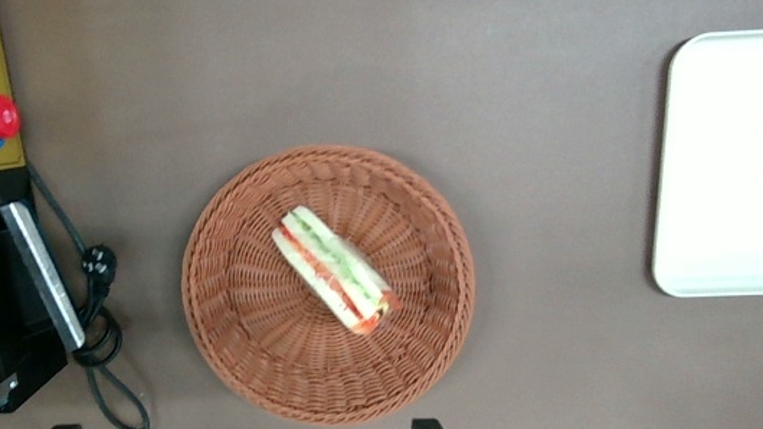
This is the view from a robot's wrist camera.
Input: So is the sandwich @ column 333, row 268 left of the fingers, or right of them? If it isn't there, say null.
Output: right
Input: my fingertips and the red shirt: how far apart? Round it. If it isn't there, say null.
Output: null
